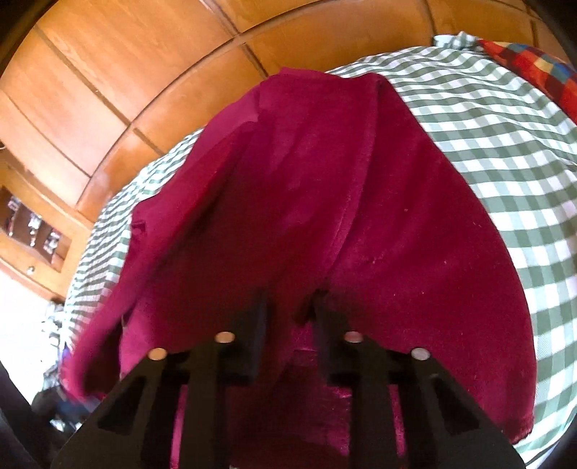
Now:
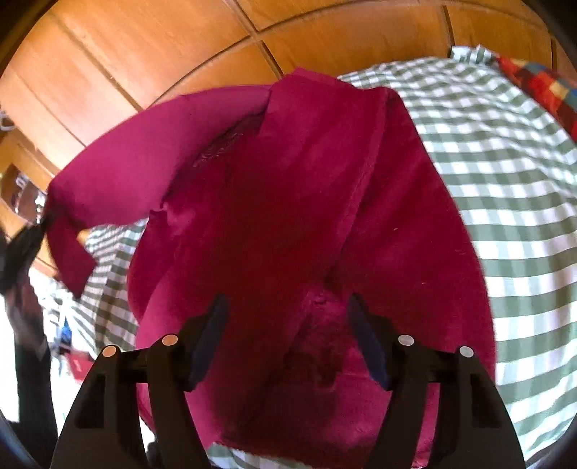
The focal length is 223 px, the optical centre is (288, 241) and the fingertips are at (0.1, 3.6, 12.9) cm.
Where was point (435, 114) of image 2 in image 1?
[427, 97]
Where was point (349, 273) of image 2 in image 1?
[357, 261]
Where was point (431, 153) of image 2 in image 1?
[429, 132]
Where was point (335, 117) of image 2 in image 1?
[325, 107]
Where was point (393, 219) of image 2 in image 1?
[400, 199]
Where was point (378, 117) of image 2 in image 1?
[369, 103]
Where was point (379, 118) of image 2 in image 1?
[371, 103]
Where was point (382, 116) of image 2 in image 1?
[374, 101]
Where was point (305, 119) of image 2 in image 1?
[295, 112]
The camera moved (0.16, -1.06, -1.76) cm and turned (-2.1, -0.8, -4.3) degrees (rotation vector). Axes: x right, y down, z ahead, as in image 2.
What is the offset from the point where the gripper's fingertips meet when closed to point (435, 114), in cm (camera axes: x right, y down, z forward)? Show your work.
Same point in image 1: (427, 97)
Lens distortion: too large to triangulate
Estimated depth ≈ 18.7 cm
Right of the camera ≈ 17.0 cm
Down from the camera ≈ -14.8 cm
Offset = (right, down, depth) - fingertips = (17.0, -14.8, 18.7) - (0.1, 3.6, 12.9) = (16.9, -18.4, 5.8) cm
Is that point where the fingertips would close? no
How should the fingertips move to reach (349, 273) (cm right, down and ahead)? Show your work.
Same point in image 1: (357, 261)
Lens distortion: small
Corrected for the turn = (357, 261) rotated by (2.1, 0.8, 4.3) degrees = (359, 258)
Disparity in y = 258 - 273 = -15 px
Pixels from centre = 258 - 241 = 17 px
Depth = (focal length * move down - pixels from centre * move ahead) / disparity = (223 * (-1.06) - 17 * (-1.76)) / (-15) = (-236.38 - (-29.92)) / (-15) = -206.46 / (-15) = 13.8 cm
Right of the camera = (x - centre x) * depth / focal length = (349 - 288) * 13.8 / 223 = 3.8 cm
Down from the camera = (y - centre y) * depth / focal length = (273 - 241) * 13.8 / 223 = 2.0 cm
Offset = (right, down, depth) - fingertips = (3.8, 2.0, 13.8) - (0.1, 3.6, 12.9) = (3.7, -1.6, 0.9) cm
Is that point where the fingertips would close? maybe
